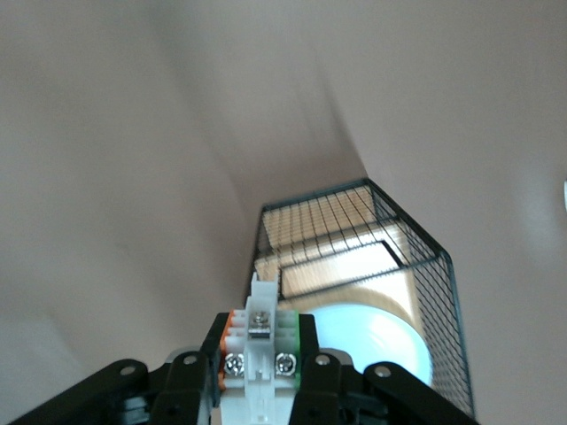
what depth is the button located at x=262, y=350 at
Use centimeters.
12.0
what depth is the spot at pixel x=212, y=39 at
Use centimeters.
42.5
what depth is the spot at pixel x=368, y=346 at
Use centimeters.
36.6
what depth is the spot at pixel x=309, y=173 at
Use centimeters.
47.7
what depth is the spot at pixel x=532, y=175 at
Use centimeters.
47.9
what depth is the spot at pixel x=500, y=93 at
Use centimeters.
44.4
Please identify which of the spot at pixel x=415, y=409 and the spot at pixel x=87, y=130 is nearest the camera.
spot at pixel x=415, y=409
